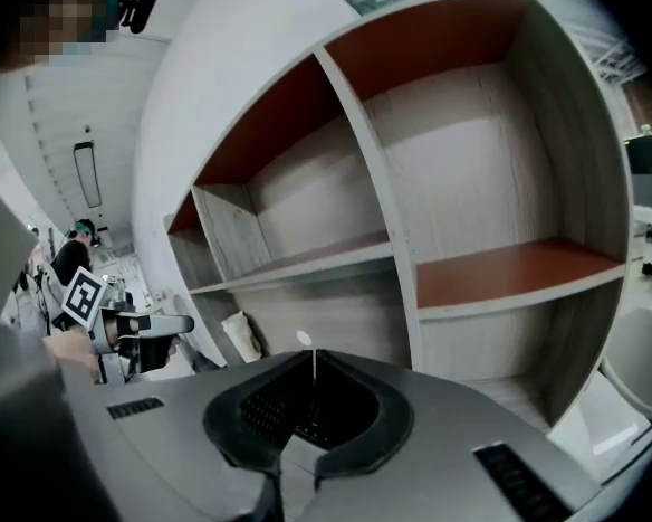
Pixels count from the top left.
Would you say point (x=423, y=157) lies more than 11 centimetres from where the camera is? Return JSON.

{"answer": true}

Distance between point (x=423, y=157) and point (x=318, y=174) please
(in cm) A rough figure will do. Return JSON.

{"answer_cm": 17}

Give me the range from the camera to point (x=318, y=174). (in cm) A rough figure will do. Return JSON.

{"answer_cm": 28}

How far from the camera would you say point (x=285, y=160) is? (in cm) A rough figure will do. Return JSON.

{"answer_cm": 30}

How far is it from point (x=459, y=248) over to point (x=272, y=218)? (in cm) A rough figure will do. Return JSON.

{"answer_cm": 36}

Is point (x=272, y=218) less than 27 centimetres out from the lens? Return JSON.

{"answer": false}

how far away is point (x=336, y=258) from the camera in this shot
(in cm) A rough figure will do. Return JSON.

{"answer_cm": 17}

